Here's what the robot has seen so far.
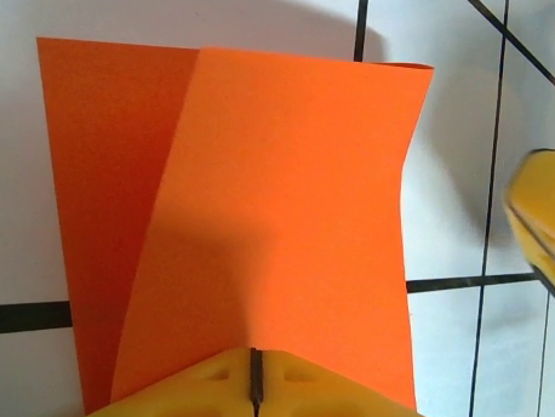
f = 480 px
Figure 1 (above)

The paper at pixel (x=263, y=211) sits 9.1 cm from the camera.
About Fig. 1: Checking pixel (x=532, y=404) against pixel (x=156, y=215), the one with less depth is pixel (x=156, y=215).
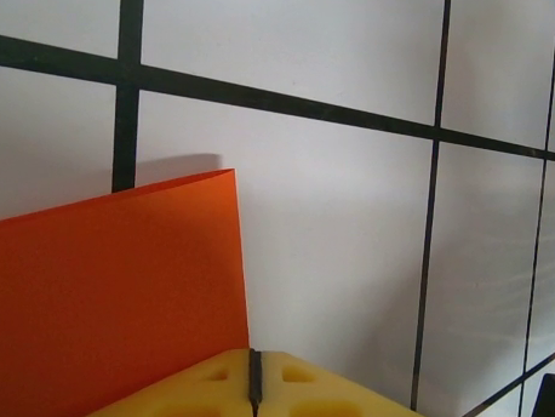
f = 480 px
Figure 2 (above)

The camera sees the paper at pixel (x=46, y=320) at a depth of 6.6 cm.
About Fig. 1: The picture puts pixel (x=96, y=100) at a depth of 7.1 cm.
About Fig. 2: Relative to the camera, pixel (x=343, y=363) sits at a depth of 12.2 cm.
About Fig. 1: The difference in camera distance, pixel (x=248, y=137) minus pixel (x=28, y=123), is 2.2 cm.
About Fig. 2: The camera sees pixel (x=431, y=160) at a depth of 14.3 cm.
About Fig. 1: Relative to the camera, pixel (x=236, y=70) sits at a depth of 8.4 cm.
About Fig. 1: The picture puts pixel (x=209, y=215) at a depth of 8.3 cm.
